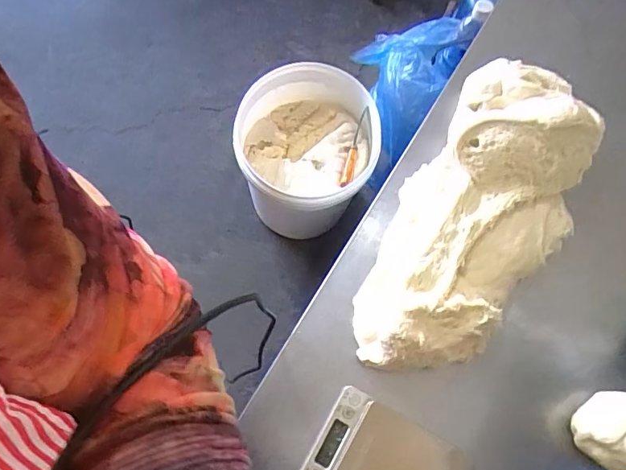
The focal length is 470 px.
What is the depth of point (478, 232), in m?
0.387
